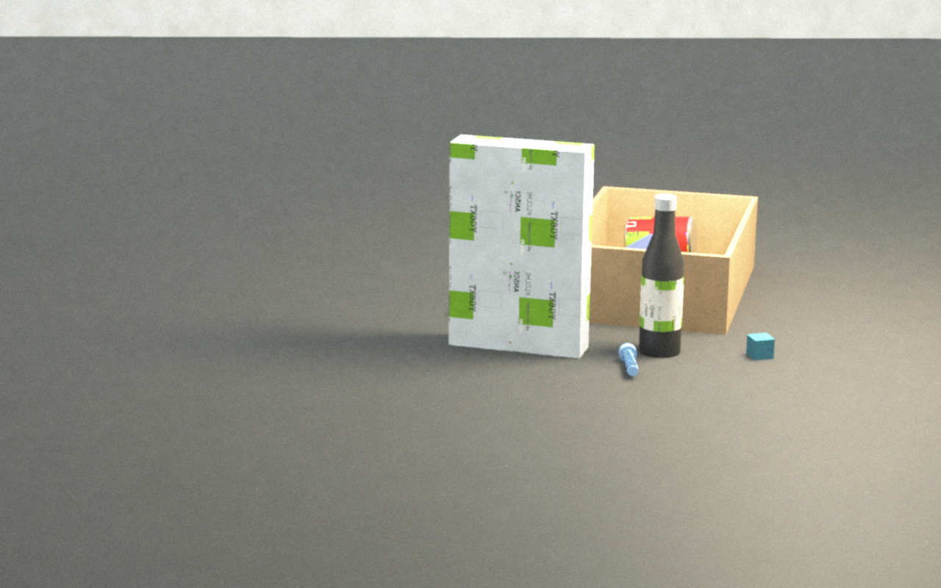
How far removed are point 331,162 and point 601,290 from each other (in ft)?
3.854

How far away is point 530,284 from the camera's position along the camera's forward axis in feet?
8.761

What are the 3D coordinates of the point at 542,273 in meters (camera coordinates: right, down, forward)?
(0.103, -0.030, 2.660)

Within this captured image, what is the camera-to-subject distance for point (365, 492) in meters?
2.212

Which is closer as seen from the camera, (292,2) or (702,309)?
(702,309)

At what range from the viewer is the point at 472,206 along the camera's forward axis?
266.2 cm

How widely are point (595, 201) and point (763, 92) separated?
1.664 m

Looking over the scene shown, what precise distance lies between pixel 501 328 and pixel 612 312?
211mm

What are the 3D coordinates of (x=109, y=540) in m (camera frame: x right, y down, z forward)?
(-0.400, 0.274, 2.076)

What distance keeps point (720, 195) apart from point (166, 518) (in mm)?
1311

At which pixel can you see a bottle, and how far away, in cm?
[662, 285], 265.4 cm

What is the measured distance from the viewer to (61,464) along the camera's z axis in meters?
2.284

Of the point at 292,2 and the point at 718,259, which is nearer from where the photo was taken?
the point at 718,259

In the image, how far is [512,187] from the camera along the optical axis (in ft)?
8.650

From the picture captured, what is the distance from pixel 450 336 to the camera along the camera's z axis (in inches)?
107.46

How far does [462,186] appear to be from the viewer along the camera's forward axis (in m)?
2.658

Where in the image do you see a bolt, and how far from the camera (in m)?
[628,358], 2.624 m

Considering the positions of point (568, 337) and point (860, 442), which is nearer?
point (860, 442)

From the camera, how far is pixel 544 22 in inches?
211.98
